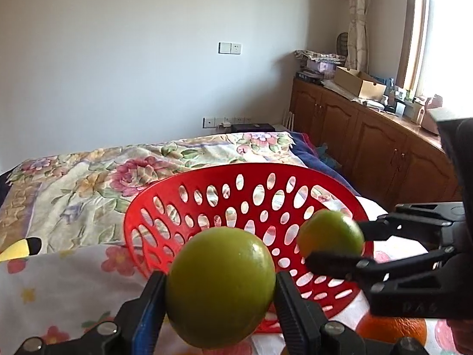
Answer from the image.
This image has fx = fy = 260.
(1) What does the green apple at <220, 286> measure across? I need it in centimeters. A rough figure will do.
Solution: I'd say 4 centimeters.
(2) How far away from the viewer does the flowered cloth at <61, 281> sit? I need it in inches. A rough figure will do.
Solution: Around 11 inches.
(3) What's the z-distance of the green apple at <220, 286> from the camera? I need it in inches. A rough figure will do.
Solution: Approximately 4 inches.
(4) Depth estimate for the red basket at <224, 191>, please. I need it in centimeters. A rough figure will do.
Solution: Close to 35 centimeters.
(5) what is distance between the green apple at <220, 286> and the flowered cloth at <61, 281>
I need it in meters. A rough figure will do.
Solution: Close to 0.27 meters.
